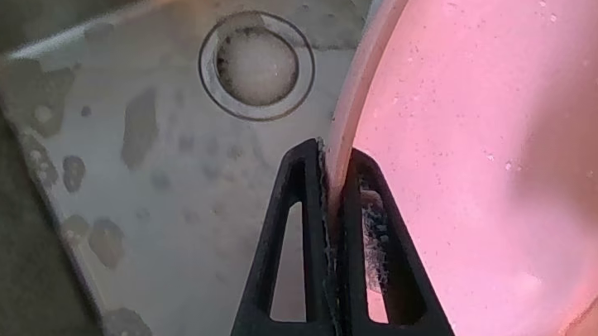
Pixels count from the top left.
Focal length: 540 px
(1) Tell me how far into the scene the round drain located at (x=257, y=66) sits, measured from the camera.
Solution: Estimated at 22in.
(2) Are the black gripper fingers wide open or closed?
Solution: The gripper fingers are closed, pinching a thin rim between them.
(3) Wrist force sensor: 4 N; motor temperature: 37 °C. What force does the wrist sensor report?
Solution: 4 N
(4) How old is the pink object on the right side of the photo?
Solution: The photo can't show how old the pink object is, so I can't tell.
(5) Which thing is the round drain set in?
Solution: The round drain is in the grey sink.
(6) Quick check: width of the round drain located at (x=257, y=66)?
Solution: About 5in.
